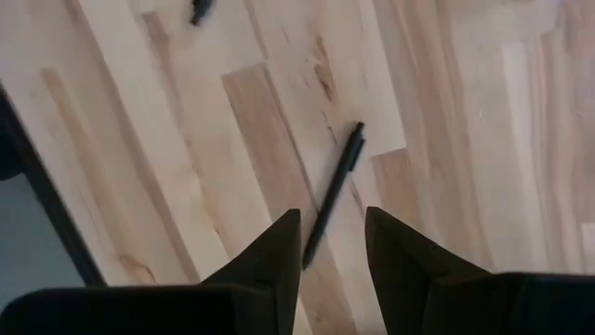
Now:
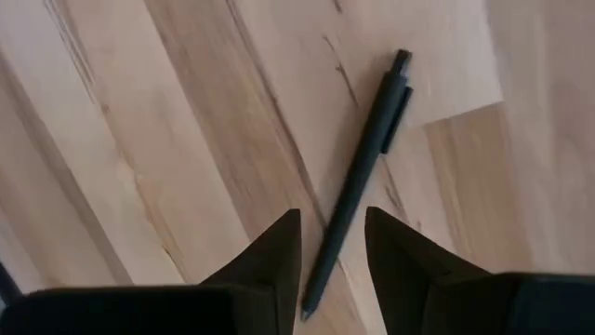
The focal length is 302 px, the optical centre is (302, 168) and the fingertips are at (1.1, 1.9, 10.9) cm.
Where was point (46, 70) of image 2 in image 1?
[152, 119]
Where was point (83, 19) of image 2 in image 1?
[184, 93]
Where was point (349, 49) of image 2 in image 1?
[335, 119]
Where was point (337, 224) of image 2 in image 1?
[325, 210]
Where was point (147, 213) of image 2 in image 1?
[206, 206]
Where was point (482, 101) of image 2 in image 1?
[397, 147]
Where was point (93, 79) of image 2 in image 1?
[184, 126]
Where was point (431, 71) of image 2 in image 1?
[374, 131]
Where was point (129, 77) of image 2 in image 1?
[208, 126]
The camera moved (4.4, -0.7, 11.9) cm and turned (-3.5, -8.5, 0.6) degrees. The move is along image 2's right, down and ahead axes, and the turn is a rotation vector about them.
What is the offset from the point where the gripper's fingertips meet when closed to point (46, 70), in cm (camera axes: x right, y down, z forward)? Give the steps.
Same point in image 1: (152, 119)
Lens distortion: small
Corrected for the turn = (152, 119) rotated by (3.5, 8.5, -0.6) degrees = (203, 105)
Shift in x = 203 − 46 = 157 px
Pixels from centre = 203 − 302 = -99 px
Depth = (focal length × move right − pixels from centre × move ahead) ÷ shift = (302 × 4.4 − (-99) × 11.9) ÷ 157 = (1328.8 − (-1178.1)) ÷ 157 = 2506.9 ÷ 157 = 16.0 cm
Right of the camera ≈ -13.8 cm
Down from the camera ≈ -5.3 cm
Offset = (right, down, depth) − fingertips = (-13.8, -5.3, 16.0) − (1.1, 1.9, 10.9) = (-14.9, -7.2, 5.1) cm
Between the fingers? no
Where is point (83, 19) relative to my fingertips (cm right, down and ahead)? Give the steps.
Same point in image 1: (184, 93)
Lens distortion: small
Corrected for the turn = (184, 93) rotated by (3.5, 8.5, -0.6) degrees = (231, 78)
Shift in x = 231 − 83 = 148 px
Pixels from centre = 231 − 302 = -71 px
Depth = (focal length × move right − pixels from centre × move ahead) ÷ shift = (302 × 4.4 − (-71) × 11.9) ÷ 148 = (1328.8 − (-844.9)) ÷ 148 = 2173.7 ÷ 148 = 14.7 cm
Right of the camera ≈ -10.9 cm
Down from the camera ≈ -7.4 cm
Offset = (right, down, depth) − fingertips = (-10.9, -7.4, 14.7) − (1.1, 1.9, 10.9) = (-12.0, -9.3, 3.8) cm
Between the fingers? no
